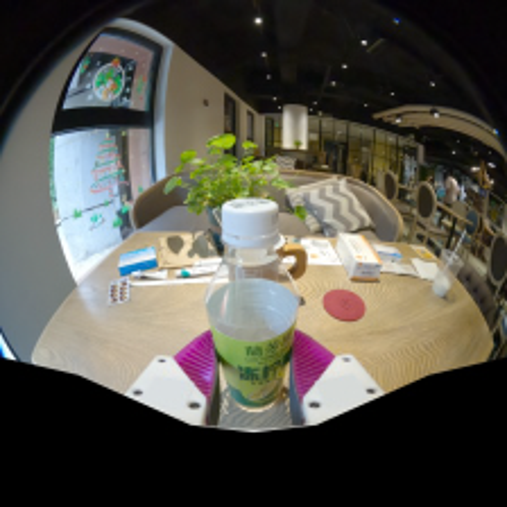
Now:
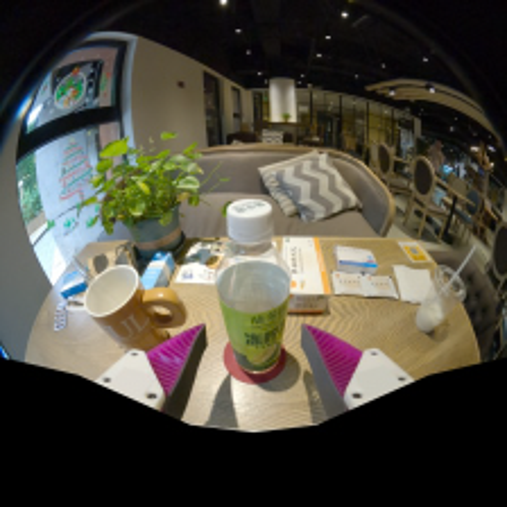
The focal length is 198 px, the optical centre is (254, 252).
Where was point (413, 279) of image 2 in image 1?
[426, 267]
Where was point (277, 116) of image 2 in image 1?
[289, 143]
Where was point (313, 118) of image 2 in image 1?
[321, 146]
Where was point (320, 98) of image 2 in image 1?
[329, 126]
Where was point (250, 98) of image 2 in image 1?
[262, 123]
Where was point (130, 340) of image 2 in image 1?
hidden
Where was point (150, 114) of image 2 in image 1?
[179, 127]
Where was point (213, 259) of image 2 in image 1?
hidden
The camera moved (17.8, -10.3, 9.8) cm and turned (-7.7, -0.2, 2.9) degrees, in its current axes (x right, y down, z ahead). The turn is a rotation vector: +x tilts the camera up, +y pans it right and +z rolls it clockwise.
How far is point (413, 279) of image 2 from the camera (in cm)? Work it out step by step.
Same point in image 1: (426, 267)
Lens distortion: too large to triangulate
Depth ≈ 34.9 cm
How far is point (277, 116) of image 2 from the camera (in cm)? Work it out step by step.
Same point in image 1: (289, 143)
Lens distortion: too large to triangulate
Depth ≈ 393.6 cm
